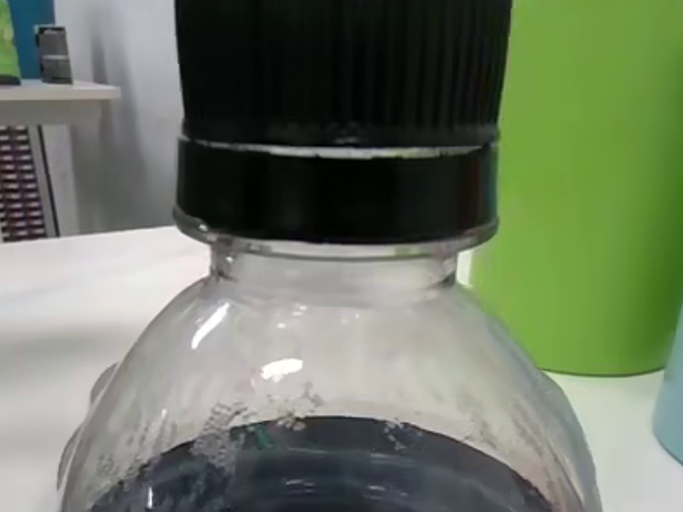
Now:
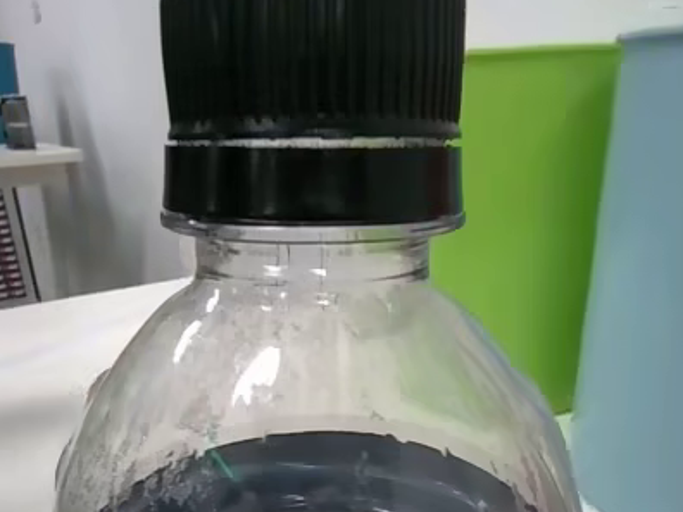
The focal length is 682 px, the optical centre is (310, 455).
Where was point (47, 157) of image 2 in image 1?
[82, 93]
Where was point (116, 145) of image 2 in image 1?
[153, 86]
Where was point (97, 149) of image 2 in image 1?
[133, 88]
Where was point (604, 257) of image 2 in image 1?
out of view
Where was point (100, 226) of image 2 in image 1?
[130, 172]
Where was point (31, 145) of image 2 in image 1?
[68, 79]
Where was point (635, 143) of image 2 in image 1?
out of view
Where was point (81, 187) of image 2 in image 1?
[113, 130]
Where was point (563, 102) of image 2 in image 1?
out of view
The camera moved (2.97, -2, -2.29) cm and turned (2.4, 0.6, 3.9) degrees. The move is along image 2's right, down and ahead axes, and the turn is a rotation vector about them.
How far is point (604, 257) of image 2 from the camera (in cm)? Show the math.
In image 1: out of view, so can't triangulate
Depth by eye: about 32.6 cm
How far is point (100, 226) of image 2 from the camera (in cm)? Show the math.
In image 1: (130, 172)
Lens distortion: small
With the camera's turn undone = (130, 172) rotated by (-2.4, -0.6, -3.9) degrees = (108, 217)
Parallax in y = 217 - 226 = -9 px, too small to triangulate
Depth by eye: about 193.2 cm
